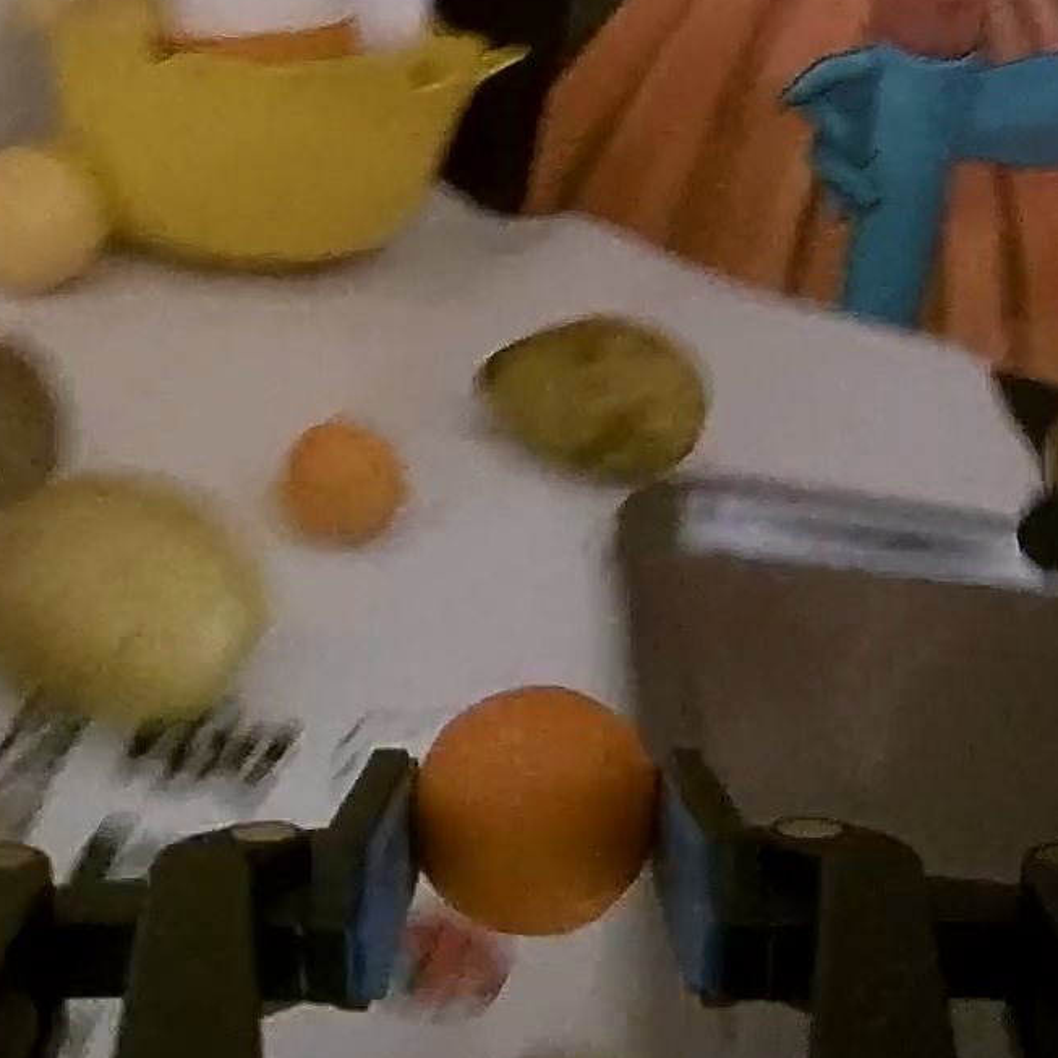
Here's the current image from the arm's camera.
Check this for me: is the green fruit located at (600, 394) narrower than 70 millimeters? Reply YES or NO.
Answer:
YES
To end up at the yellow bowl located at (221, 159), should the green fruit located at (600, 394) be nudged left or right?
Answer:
Left
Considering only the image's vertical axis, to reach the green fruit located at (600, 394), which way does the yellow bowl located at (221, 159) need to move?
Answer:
Down
